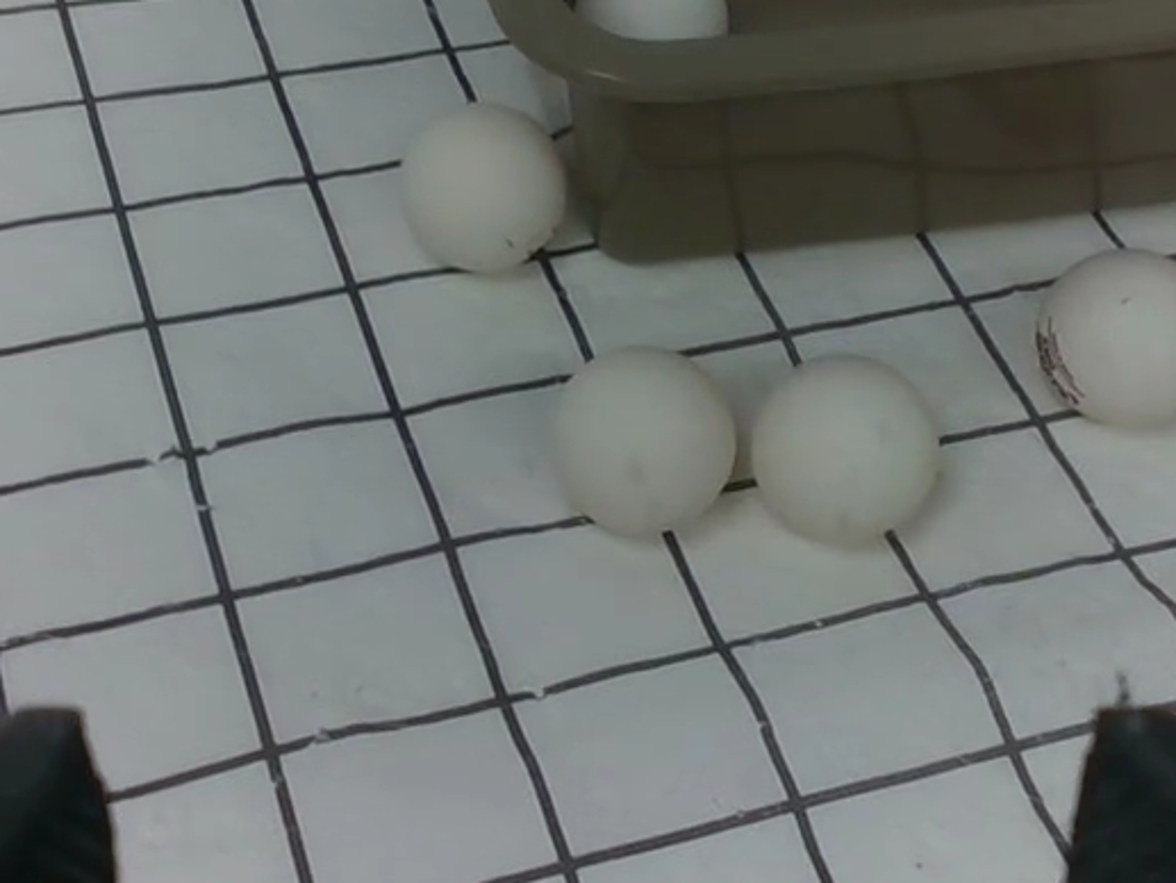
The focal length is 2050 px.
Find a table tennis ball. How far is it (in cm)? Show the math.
Position in the image: (849, 451)
Edge pixels: (787, 376), (898, 524)
Apparent size = √((898 - 787)² + (524 - 376)²) = 185 px
True size ≈ 3.9 cm
Depth = focal length · true size / apparent size = 2050 · 3.9 / 185 = 43.2 cm
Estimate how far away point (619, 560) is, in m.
0.444
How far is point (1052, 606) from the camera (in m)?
0.446
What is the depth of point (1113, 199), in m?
0.524
